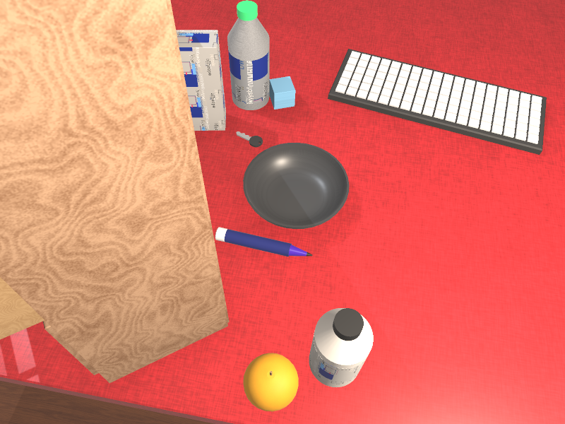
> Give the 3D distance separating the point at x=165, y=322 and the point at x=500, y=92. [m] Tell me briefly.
approx 0.680 m
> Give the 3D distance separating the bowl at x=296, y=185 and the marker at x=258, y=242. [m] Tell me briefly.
approx 0.122 m
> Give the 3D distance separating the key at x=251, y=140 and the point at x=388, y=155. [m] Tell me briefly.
approx 0.222 m
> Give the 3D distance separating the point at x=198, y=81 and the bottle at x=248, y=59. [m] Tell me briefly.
approx 0.088 m
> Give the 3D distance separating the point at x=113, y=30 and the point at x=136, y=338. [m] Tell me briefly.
approx 0.366 m
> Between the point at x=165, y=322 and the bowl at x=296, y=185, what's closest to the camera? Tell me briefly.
The point at x=165, y=322 sits closer.
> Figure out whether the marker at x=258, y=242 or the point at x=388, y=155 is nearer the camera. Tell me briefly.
That's the marker at x=258, y=242.
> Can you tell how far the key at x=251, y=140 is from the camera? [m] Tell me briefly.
Looks like 0.794 m.
